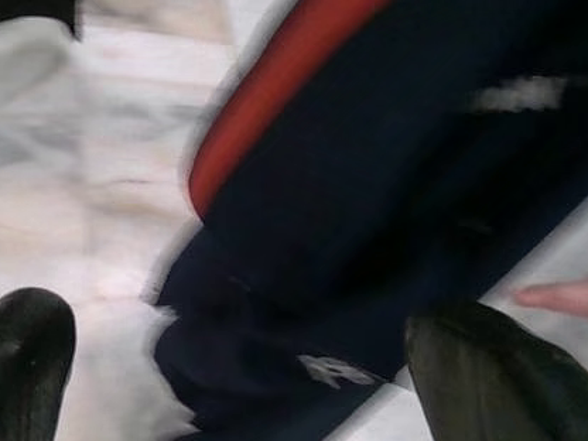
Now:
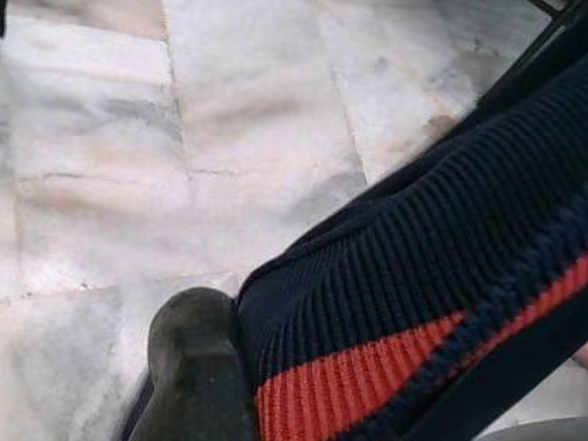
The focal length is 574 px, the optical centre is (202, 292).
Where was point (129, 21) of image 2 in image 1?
[194, 26]
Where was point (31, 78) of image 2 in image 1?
[101, 86]
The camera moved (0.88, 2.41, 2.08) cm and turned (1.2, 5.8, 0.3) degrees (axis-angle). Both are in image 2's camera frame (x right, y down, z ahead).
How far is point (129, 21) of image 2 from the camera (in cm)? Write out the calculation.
Match in image 1: (194, 26)
Lens distortion: small
With the camera's turn undone = (194, 26) rotated by (-1.2, -5.8, -0.3) degrees = (135, 39)
Shift in y = 39 − 21 = 18 px
Pixels from centre = 39 − 292 = -253 px
Depth = (focal length × move down − pixels from centre × move ahead) / shift = (574 × 2.41 − (-253) × 2.08) / 18 = (1383.34 − (-526.24)) / 18 = 1909.58 / 18 = 106.1 cm
